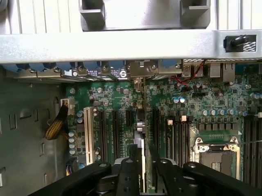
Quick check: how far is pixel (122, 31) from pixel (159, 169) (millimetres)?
84 mm
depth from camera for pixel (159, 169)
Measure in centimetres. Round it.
10 cm
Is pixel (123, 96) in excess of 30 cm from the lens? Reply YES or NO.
NO
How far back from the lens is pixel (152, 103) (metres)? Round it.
0.25 m
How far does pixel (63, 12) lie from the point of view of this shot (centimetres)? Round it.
26 cm
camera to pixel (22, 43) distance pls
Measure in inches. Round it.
4 in
